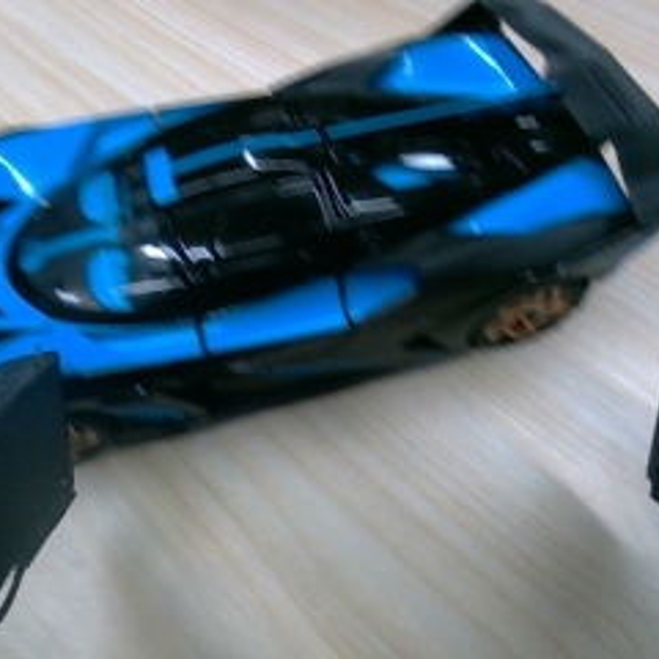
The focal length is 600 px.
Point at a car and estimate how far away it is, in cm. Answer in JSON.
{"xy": [251, 251], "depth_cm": 10.0}
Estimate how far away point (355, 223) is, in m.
0.101
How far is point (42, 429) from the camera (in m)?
0.074
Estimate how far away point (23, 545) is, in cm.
6.9
